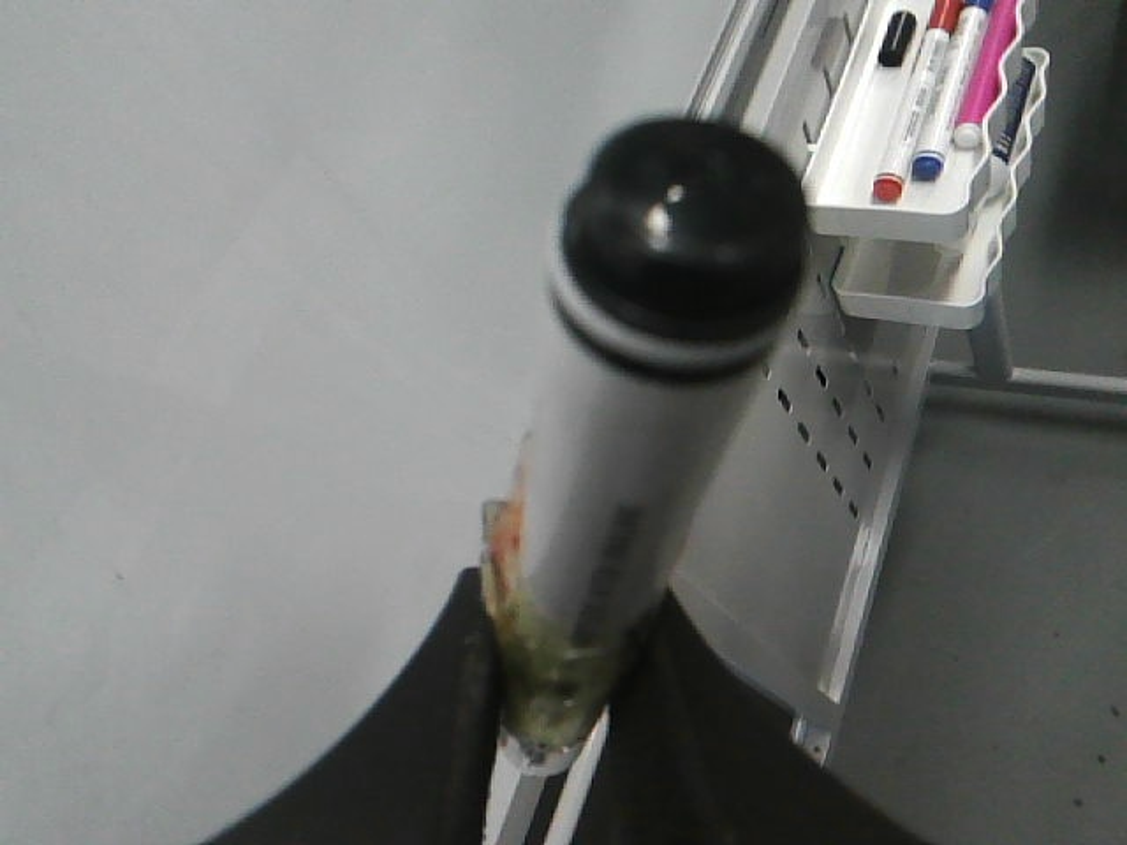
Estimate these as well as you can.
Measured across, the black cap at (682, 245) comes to 0.014 metres.
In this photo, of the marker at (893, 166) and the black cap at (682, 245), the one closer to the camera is the black cap.
